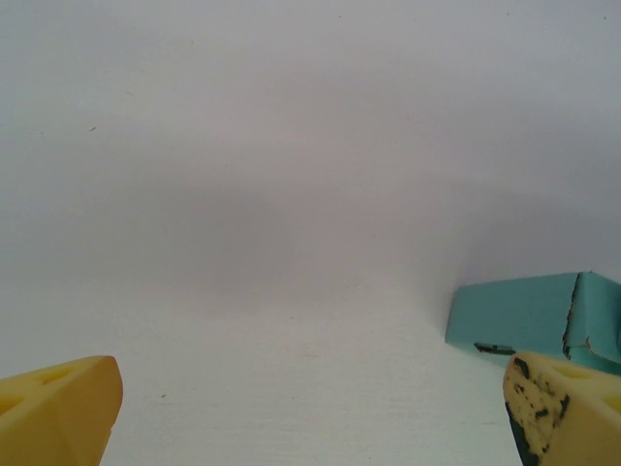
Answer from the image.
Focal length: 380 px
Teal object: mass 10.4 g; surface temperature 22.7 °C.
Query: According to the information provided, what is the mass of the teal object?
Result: The mass is 10.4 g.
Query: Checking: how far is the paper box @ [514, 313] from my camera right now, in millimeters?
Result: about 207 millimetres
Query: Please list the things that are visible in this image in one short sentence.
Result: A teal box-like object, two yellow gripper fingers and a plain white surface are visible.
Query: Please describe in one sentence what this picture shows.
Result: The picture shows a teal box-like object with worn edges lying on a pale surface at the right, with yellow gripper fingers at the lower corners.
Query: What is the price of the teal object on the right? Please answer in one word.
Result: Unknown
